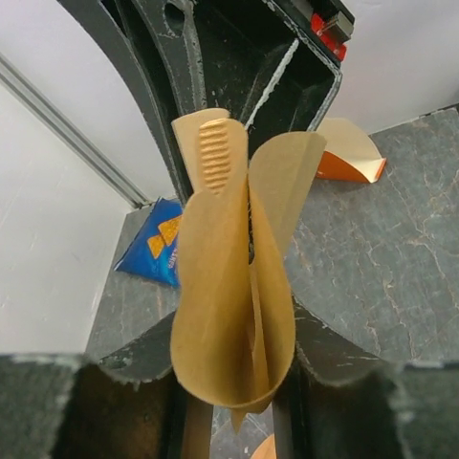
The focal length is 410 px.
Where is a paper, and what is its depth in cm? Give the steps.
Location: (352, 162)
Edges: (351, 122), (351, 181)
Span in pixels = 181 - 122 = 59 px
Real span: about 9.2 cm
Depth = focal length * real span / span in pixels = 410 * 9.2 / 59 = 63.9 cm
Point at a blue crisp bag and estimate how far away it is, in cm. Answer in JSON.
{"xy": [149, 257], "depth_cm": 76.0}
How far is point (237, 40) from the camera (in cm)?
14.5
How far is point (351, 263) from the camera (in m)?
0.600
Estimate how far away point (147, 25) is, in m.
0.129
